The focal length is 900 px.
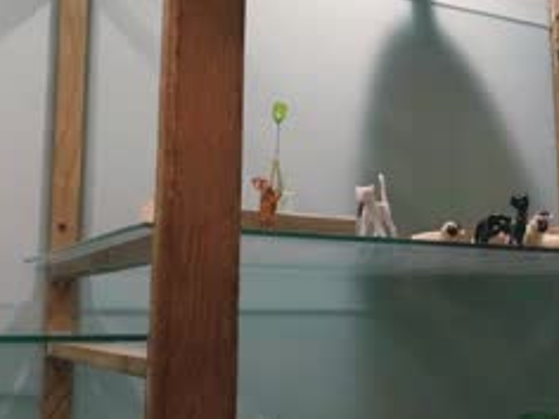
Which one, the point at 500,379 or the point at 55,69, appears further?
the point at 500,379

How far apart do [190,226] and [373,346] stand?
2.14 feet

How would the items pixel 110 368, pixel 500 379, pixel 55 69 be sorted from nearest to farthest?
pixel 110 368 → pixel 55 69 → pixel 500 379

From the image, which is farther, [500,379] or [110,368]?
[500,379]

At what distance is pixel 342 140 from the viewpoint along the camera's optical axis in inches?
47.6

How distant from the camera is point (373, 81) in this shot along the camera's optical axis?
125 centimetres

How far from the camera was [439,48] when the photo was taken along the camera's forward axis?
1302 millimetres

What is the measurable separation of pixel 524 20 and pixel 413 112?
10.4 inches

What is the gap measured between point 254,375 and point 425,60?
0.51m

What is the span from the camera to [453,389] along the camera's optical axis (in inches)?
48.9

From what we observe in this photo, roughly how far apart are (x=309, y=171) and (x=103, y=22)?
316mm

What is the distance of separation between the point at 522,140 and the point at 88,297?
670 mm

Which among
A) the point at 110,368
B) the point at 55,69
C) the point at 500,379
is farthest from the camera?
the point at 500,379

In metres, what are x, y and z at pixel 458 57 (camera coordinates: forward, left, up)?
(1.31, -0.27, 0.22)

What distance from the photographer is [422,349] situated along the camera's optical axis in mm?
1230

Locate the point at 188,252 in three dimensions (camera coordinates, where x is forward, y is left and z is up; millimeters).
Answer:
(596, 57, -27)

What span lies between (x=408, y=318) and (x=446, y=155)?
0.79 feet

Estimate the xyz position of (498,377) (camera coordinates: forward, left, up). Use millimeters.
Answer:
(1269, -313, -237)

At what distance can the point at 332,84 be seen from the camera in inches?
48.1

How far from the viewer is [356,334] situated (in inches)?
46.9

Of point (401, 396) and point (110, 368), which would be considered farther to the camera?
point (401, 396)

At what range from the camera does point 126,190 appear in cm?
109

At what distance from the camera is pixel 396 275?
47.5 inches
